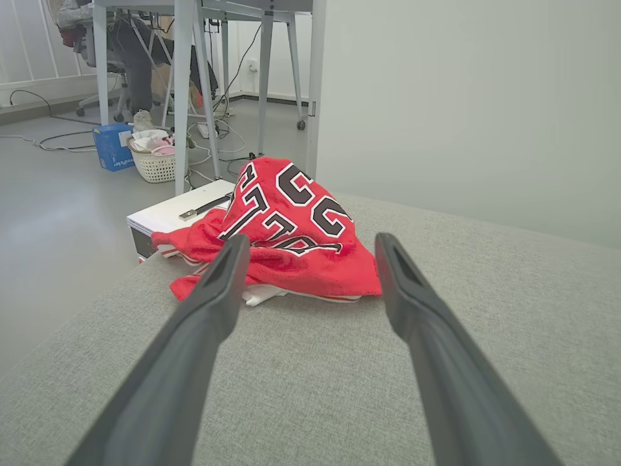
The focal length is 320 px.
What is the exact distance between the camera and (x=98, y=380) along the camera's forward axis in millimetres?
235

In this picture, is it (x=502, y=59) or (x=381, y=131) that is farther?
(x=381, y=131)

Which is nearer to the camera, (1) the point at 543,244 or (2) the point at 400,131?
(1) the point at 543,244

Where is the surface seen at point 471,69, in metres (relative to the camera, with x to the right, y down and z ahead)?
(0.294, -0.298, 0.567)

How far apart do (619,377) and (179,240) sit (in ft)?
1.275

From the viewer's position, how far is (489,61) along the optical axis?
550mm

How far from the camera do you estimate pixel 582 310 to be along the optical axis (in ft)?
0.995

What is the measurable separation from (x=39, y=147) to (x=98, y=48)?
0.900 meters

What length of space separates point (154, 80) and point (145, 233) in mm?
1787

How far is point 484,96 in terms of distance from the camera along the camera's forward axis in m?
0.580

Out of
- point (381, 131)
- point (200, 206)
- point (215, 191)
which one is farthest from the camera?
point (215, 191)

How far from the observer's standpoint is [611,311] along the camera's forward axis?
0.303 meters

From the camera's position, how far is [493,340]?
27.0cm

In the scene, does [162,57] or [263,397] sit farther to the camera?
[162,57]

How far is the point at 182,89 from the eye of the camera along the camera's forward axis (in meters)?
0.986

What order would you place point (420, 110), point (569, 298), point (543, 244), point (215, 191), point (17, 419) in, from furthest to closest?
point (215, 191) > point (420, 110) > point (543, 244) > point (569, 298) > point (17, 419)

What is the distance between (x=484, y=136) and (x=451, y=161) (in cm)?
7.5

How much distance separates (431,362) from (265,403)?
19.3cm

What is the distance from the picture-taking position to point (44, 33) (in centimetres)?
217.4

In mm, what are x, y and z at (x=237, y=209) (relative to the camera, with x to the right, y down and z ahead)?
(-68, -23, 293)

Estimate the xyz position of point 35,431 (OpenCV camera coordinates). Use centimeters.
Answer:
(-19.3, 14.0, 20.8)

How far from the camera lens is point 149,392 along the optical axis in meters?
0.057

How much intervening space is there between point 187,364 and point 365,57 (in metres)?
0.697
